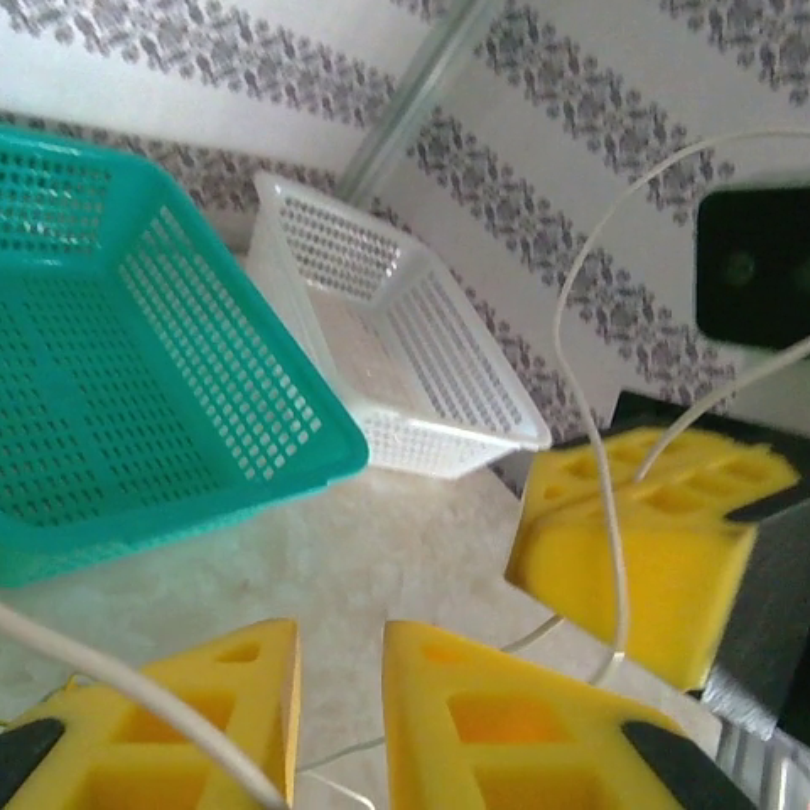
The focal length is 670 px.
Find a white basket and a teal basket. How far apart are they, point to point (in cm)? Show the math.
White basket: pixel (378, 313), depth ≈ 83.8 cm
Teal basket: pixel (117, 400), depth ≈ 50.3 cm
Offset across the image ≈ 24.8 cm
Depth offset = 83.8 − 50.3 = 33.5 cm
Total distance = √(offset across the image² + depth offset²) = √(24.8² + 33.5²) = 41.7 cm
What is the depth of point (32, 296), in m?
0.530
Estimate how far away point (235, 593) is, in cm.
44.8
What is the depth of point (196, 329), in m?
0.540
